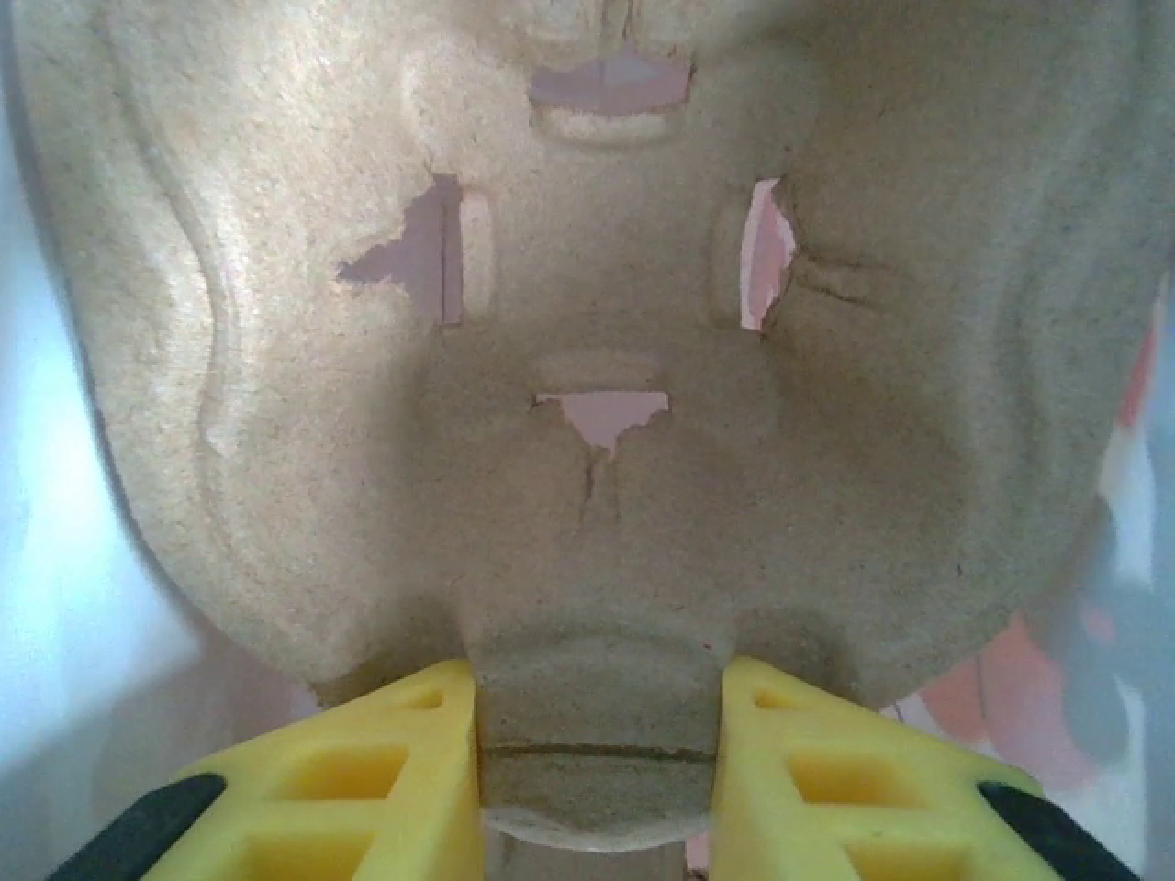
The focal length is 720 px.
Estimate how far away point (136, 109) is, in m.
0.064
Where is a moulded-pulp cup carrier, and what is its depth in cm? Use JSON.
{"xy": [606, 276], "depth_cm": 10.2}
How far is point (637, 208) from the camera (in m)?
0.098
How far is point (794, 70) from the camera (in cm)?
8.7
